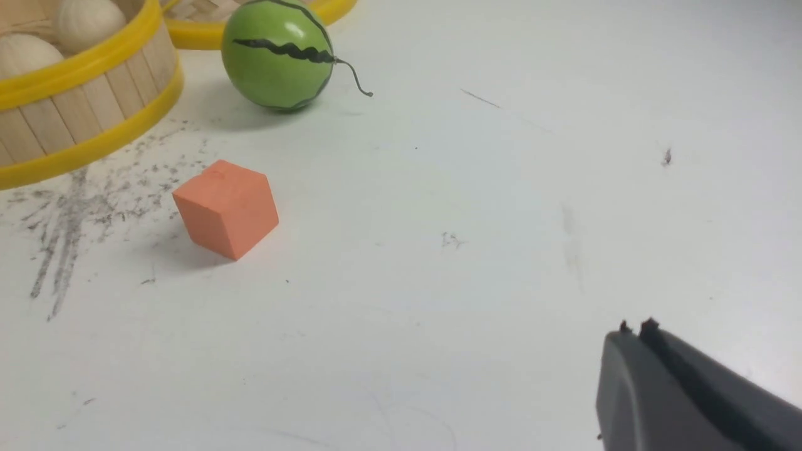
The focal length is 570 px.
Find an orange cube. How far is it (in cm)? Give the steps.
Position in the image: (223, 198)
Edge pixels: (189, 235), (268, 182)
Size in pixels = √((268 − 189)² + (235 − 182)²) = 95 px
Real size ≈ 5.4 cm
Distance = focal length × real size ÷ size in pixels = 570 × 5.4 ÷ 95 = 32.4 cm
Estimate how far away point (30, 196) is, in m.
0.365
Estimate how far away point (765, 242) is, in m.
0.298
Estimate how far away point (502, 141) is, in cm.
37.8
